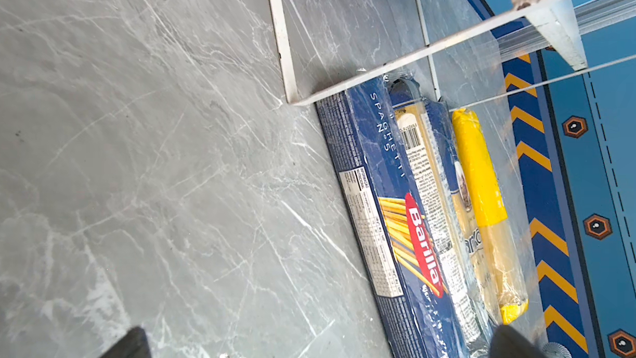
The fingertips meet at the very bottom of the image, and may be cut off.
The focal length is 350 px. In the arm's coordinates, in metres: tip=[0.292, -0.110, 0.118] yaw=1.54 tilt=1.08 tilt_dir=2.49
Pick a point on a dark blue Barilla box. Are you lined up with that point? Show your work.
Dark blue Barilla box: at (397, 253)
Spot straight below the gripper: (147, 320)
Gap right in the picture ≈ 0.168 m
Gap up in the picture ≈ 0.033 m
Picture right, in the arm's axes = (cos(yaw), sin(yaw)) = (cos(1.54), sin(1.54)) = (0.031, 1.000)
Picture up, in the arm's axes = (-sin(yaw), cos(yaw)) = (-1.000, 0.031)
Move = gap right · picture right + gap up · picture up = 0.168 · (0.031, 1.000) + 0.033 · (-1.000, 0.031) = (-0.028, 0.169) m
Goal = tip + move = (0.292, -0.110) + (-0.028, 0.169) = (0.264, 0.059) m
Distance to move = √((-0.028)² + 0.169²) = 0.171 m
Lined up (within 0.02 m)? 0.171 ≥ 0.02, so no
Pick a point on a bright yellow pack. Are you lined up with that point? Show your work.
Bright yellow pack: at (483, 188)
Spot straight below the gripper: (147, 320)
Gap right in the picture ≈ 0.405 m
Gap up in the picture ≈ 0.121 m
Picture right, in the arm's axes = (cos(yaw), sin(yaw)) = (cos(1.54), sin(1.54)) = (0.031, 1.000)
Picture up, in the arm's axes = (-sin(yaw), cos(yaw)) = (-1.000, 0.031)
Move = gap right · picture right + gap up · picture up = 0.405 · (0.031, 1.000) + 0.121 · (-1.000, 0.031) = (-0.108, 0.409) m
Goal = tip + move = (0.292, -0.110) + (-0.108, 0.409) = (0.184, 0.299) m
Distance to move = √((-0.108)² + 0.409²) = 0.423 m
Lined up (within 0.02 m)? 0.423 ≥ 0.02, so no
